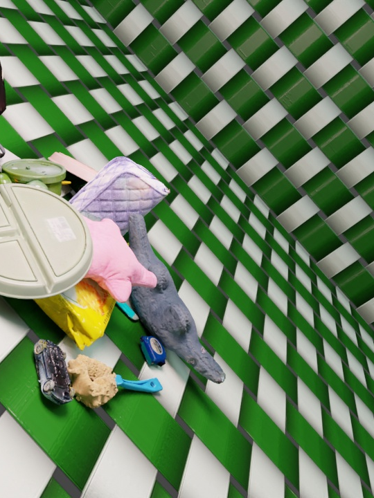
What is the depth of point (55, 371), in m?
0.88
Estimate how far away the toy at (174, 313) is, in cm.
121.9
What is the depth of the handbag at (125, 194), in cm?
124.7
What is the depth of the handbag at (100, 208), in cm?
140.4
